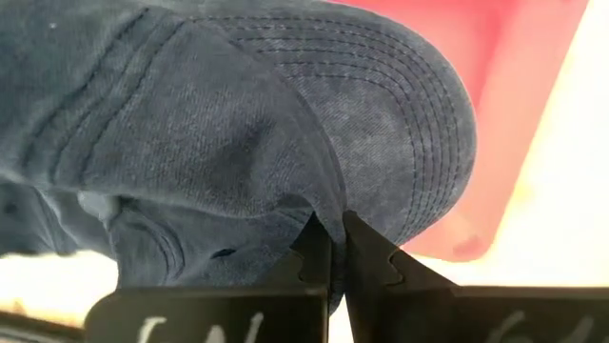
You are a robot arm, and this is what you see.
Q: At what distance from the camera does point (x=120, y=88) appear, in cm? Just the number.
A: 10.0
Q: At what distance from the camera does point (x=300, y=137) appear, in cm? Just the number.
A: 10.0
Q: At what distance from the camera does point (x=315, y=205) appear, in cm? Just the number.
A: 9.4
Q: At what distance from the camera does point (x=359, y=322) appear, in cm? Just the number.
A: 7.7
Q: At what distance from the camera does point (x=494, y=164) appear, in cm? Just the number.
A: 22.9
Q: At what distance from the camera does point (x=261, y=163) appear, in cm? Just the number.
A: 10.3
